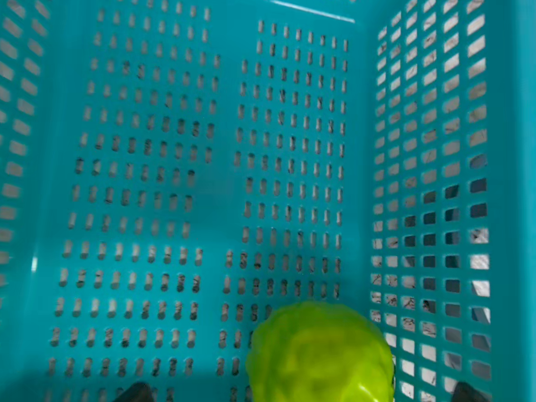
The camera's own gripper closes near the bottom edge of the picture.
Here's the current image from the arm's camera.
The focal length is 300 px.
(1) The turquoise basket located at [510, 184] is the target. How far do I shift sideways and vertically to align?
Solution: 0.088 m to the right; 0.046 m up
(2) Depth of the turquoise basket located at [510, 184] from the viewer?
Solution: 0.124 m
